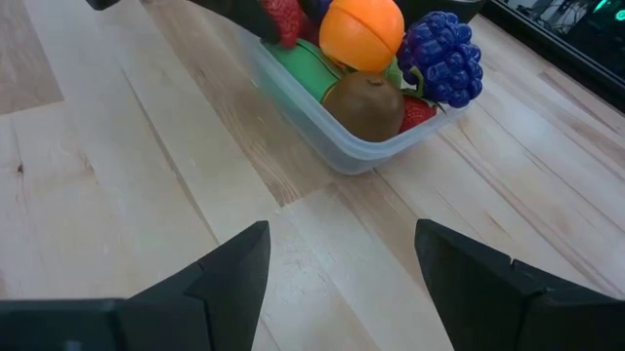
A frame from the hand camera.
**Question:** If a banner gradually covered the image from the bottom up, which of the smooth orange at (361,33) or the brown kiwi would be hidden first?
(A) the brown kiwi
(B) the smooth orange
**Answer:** (A) the brown kiwi

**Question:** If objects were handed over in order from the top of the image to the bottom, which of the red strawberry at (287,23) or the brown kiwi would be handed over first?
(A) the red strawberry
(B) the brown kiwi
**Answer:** (A) the red strawberry

